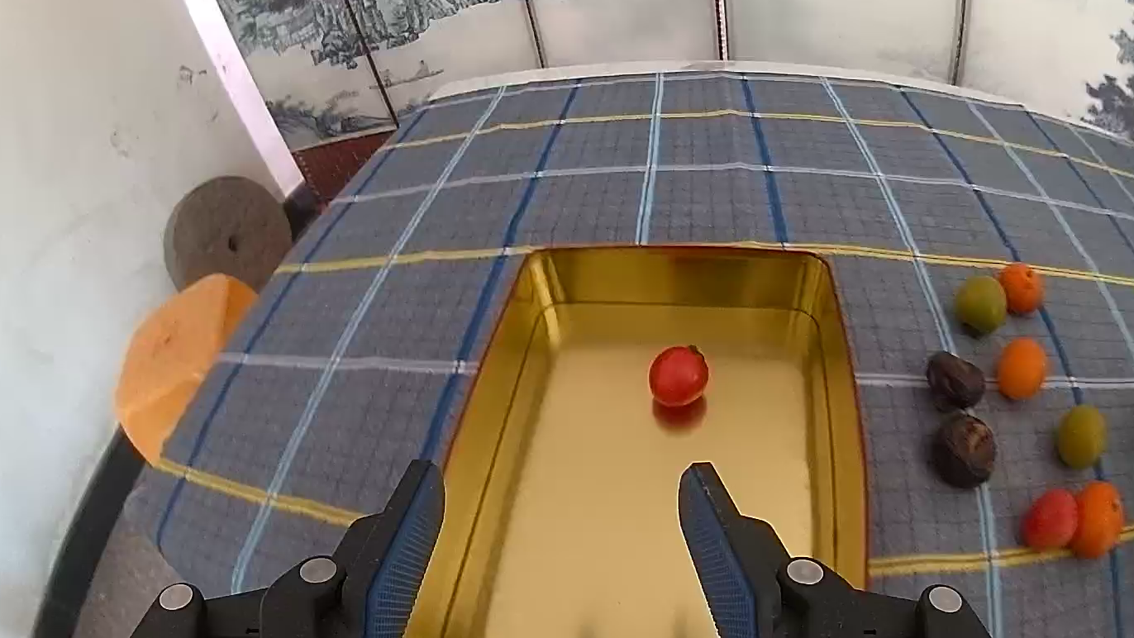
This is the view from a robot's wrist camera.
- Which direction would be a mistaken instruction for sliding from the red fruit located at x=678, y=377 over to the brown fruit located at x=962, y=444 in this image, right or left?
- left
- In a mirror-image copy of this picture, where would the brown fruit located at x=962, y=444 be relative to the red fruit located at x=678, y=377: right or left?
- left
